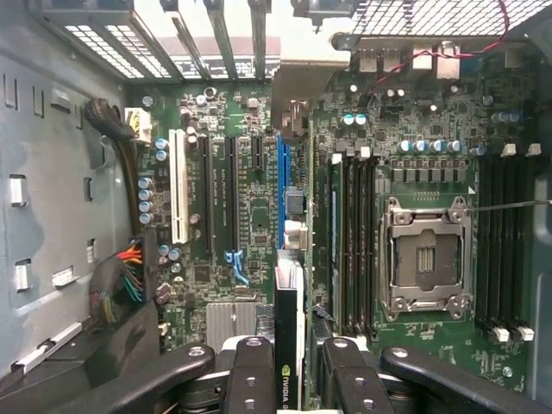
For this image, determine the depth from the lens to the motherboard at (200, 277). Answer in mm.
About 272 millimeters
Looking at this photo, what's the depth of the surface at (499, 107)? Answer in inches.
About 10.7 inches
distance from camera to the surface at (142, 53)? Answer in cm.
About 20.7 centimeters
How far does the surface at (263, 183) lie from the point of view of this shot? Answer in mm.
About 270 millimeters
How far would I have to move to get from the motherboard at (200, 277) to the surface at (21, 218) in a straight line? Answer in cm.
About 14.2 centimeters
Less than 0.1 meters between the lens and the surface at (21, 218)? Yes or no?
No
